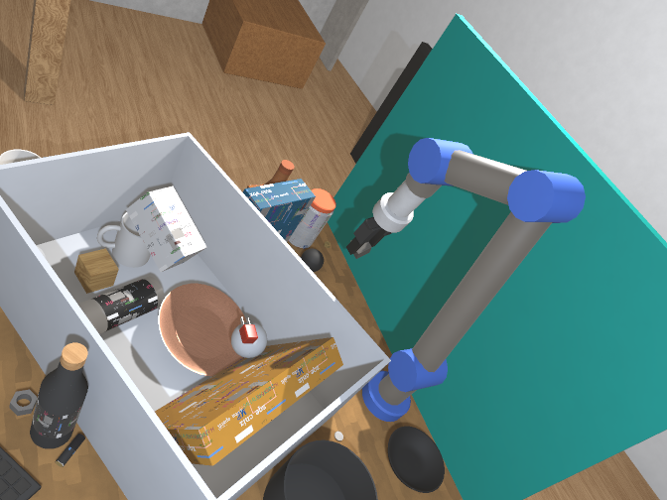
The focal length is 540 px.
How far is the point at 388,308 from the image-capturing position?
1373 millimetres

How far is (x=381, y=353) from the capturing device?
3.060 feet

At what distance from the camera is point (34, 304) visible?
0.796m

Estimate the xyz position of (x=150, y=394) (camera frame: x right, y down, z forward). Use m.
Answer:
(-0.316, 0.249, 0.917)

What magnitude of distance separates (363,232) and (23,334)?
0.646 m

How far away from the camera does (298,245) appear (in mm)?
1333

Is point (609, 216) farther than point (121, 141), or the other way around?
point (121, 141)

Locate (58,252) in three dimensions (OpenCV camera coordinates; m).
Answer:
(-0.525, 0.005, 1.009)

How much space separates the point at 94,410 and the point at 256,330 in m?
0.301

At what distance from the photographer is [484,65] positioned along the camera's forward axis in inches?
44.62

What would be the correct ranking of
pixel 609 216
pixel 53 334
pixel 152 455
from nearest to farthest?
1. pixel 152 455
2. pixel 53 334
3. pixel 609 216

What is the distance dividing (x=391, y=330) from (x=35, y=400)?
0.820 metres

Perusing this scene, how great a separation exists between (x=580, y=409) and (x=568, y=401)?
0.024 metres

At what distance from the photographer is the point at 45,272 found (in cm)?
73.5

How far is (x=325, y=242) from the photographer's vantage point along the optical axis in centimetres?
139.6

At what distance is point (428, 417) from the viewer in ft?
4.138

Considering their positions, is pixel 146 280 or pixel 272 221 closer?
pixel 146 280
